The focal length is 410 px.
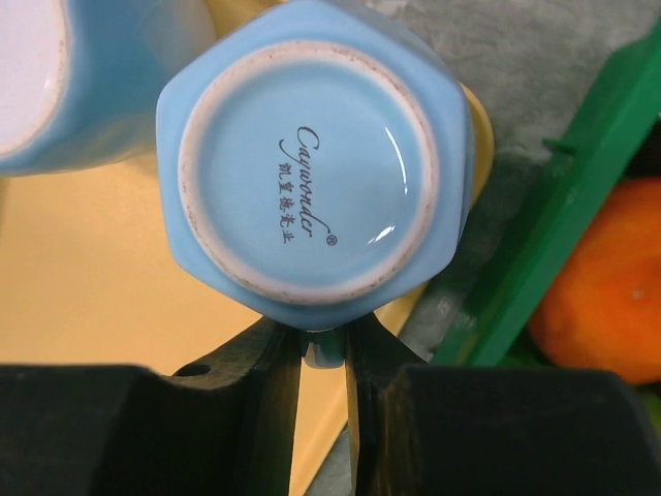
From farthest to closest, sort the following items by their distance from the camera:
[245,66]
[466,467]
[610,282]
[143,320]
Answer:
[143,320]
[610,282]
[245,66]
[466,467]

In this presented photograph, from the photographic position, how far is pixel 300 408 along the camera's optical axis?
0.768 ft

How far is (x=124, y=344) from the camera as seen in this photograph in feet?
0.757

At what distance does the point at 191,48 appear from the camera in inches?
5.77

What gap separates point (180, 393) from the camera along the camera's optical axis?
4.2 cm

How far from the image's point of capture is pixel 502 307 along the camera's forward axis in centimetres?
14.5

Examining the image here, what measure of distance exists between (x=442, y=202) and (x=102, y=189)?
19.0 centimetres

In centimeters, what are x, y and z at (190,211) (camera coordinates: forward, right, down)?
(7.3, -2.7, -0.6)

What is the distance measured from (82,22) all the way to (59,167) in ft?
0.151

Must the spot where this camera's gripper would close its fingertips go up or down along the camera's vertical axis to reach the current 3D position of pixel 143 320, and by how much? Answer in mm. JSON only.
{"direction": "down", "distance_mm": 23}

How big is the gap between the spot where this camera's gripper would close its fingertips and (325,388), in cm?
10.0

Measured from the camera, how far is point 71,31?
98 mm

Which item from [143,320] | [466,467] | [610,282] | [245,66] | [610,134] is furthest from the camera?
[143,320]

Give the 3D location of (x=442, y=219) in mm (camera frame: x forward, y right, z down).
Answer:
(75, 19, -5)

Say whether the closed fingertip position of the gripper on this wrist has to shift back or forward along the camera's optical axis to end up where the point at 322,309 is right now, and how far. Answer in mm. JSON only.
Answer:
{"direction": "back", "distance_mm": 67}

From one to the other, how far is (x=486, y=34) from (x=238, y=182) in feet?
0.494

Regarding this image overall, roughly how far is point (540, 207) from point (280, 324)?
11.9 centimetres

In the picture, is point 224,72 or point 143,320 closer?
point 224,72

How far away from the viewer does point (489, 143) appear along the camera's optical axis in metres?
0.172

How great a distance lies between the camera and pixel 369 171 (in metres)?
0.071

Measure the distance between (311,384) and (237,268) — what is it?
0.170 meters

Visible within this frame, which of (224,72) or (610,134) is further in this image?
(610,134)

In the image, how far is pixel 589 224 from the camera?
5.59 inches

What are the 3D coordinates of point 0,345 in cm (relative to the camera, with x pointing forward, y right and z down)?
(23.7, -20.0, 5.9)

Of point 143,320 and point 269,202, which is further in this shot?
point 143,320

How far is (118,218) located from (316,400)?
14.6 cm

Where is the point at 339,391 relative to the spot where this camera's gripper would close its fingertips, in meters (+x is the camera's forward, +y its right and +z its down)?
(0.079, 0.006, 0.063)
